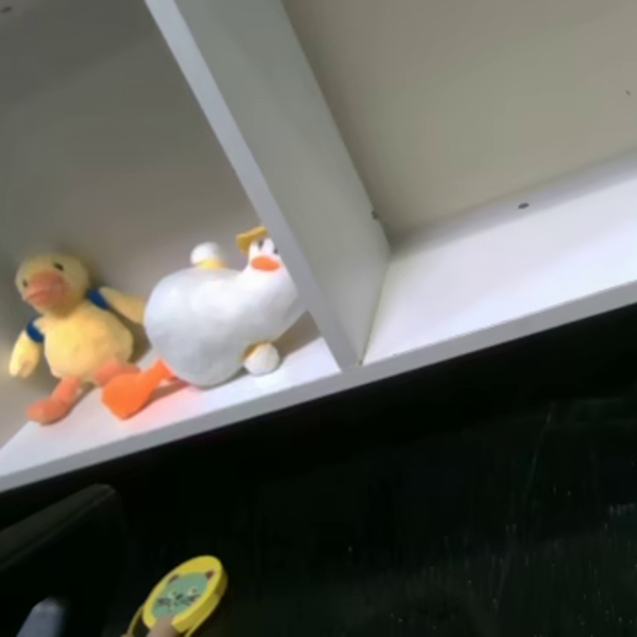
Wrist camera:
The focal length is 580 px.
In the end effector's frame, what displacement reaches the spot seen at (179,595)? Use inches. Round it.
left by 5; down by 9; forward by 6
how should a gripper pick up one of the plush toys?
gently squeeze it around the body
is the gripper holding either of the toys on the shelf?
no, neither one
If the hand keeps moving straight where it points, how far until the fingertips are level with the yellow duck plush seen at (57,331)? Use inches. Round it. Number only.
13
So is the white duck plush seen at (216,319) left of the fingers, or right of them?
left
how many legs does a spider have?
a spider has eight legs.
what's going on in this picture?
two plush ducks, one yellow and one white, sit in a white shelf compartment beside an empty one, with a dark area below and a round yellow and green item with an animal face near the bottom.
